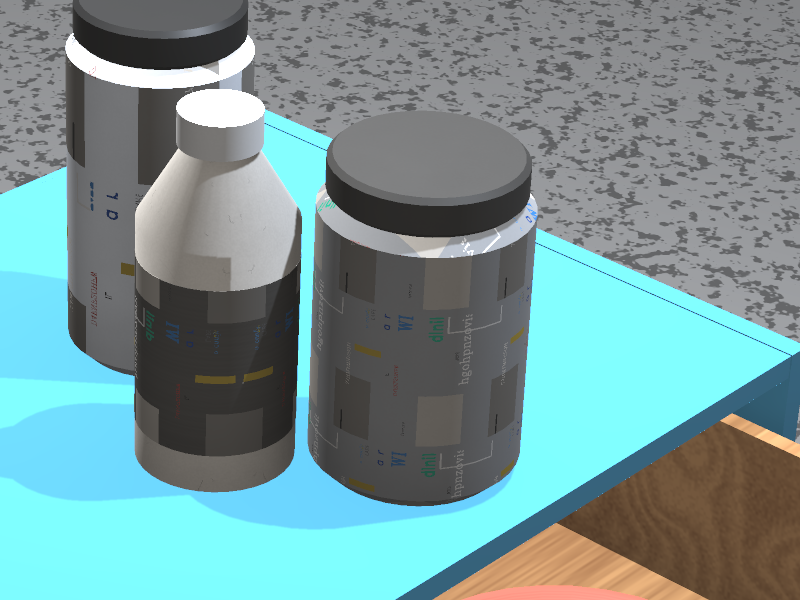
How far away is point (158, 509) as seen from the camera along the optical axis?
1.070m

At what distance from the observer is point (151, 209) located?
3.436 feet

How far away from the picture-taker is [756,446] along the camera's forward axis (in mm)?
1192

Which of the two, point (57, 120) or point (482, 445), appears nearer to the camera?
point (482, 445)

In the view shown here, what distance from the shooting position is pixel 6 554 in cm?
104.2

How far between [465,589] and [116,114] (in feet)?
0.875

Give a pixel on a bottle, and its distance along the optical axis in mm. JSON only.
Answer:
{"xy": [216, 304], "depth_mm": 1044}

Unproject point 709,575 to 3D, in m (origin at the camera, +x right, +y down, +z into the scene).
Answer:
(0.125, 0.111, 1.233)

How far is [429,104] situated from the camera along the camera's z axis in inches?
108.19

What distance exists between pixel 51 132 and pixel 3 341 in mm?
1515

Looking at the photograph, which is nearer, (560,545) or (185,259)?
(185,259)

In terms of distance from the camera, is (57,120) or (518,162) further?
(57,120)

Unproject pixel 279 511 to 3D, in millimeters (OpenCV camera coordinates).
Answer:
(-42, 74, 1072)

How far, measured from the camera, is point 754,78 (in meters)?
2.827

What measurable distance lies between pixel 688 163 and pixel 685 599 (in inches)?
57.34

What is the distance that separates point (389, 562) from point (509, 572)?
0.682 feet

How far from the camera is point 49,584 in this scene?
1.027 metres

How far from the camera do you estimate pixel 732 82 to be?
9.244 feet
